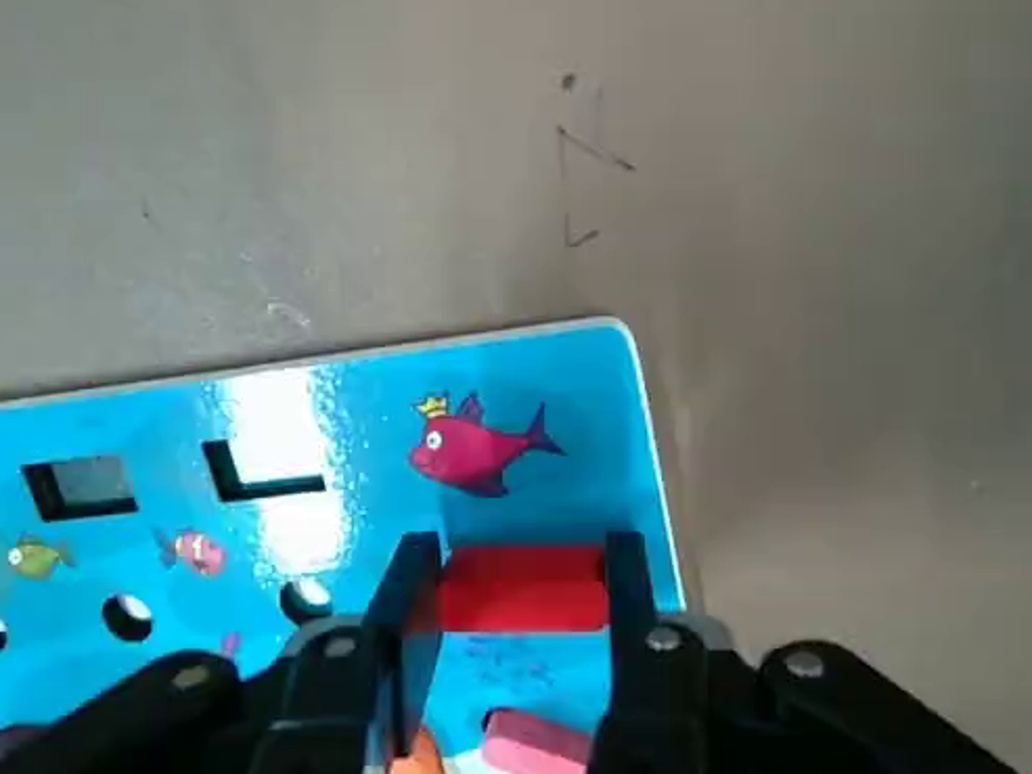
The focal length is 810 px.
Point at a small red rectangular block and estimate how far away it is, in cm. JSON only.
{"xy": [497, 588], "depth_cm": 15.0}
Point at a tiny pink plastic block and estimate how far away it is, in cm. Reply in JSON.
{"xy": [534, 749], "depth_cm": 16.8}
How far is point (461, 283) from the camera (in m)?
0.157
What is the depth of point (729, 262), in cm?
14.9
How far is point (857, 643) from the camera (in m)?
0.164
